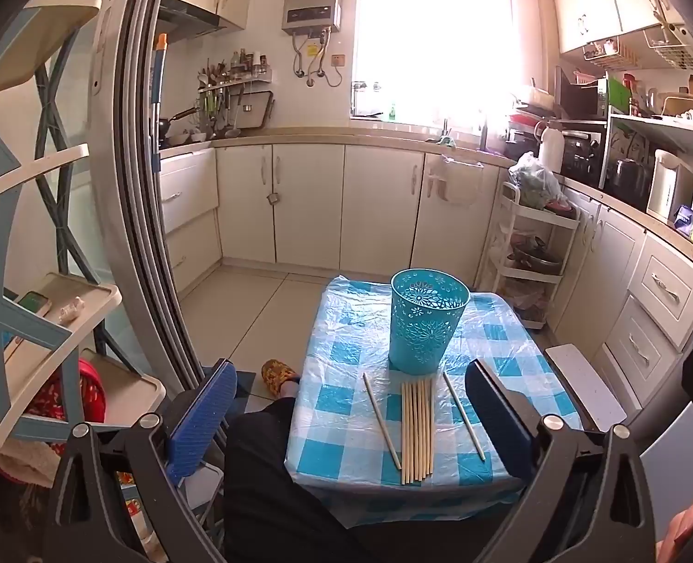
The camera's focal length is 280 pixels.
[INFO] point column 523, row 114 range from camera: 113.2cm.
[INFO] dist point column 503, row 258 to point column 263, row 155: 122.9cm.
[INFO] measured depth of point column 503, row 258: 108.7cm.
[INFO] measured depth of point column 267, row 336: 116.9cm.
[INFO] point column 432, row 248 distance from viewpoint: 137.2cm.
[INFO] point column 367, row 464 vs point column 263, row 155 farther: Point column 263, row 155.
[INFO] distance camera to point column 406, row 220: 132.8cm.
